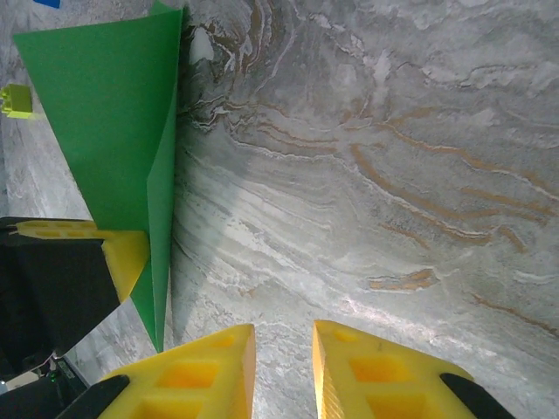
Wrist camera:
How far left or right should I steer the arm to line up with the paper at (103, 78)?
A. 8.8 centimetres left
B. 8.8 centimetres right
A.
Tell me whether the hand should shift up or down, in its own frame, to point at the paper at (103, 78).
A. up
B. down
A.
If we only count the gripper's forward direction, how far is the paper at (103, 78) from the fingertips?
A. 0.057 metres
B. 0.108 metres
B.
